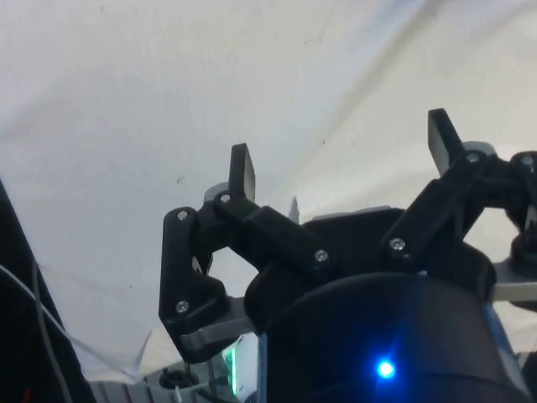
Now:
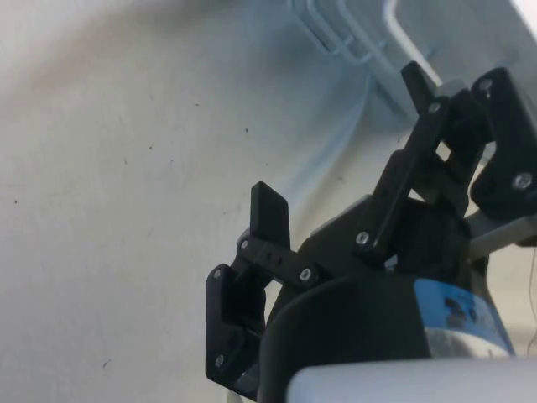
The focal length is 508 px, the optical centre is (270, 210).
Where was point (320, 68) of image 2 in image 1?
out of view
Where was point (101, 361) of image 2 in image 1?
[176, 177]
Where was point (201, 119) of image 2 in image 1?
out of view
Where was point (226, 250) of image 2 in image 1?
[303, 83]
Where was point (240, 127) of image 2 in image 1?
out of view
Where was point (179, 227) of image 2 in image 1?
[259, 53]
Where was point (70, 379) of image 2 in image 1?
[148, 189]
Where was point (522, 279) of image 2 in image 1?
out of view
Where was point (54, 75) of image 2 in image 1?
out of view
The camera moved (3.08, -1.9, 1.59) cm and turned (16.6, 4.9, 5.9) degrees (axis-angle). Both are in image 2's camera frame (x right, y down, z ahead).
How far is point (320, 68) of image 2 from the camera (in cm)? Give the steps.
Match in image 1: out of view, so can't triangulate
Depth ≈ 52.4 cm
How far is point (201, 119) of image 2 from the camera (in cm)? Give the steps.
Match in image 1: out of view, so can't triangulate
Depth ≈ 52.4 cm
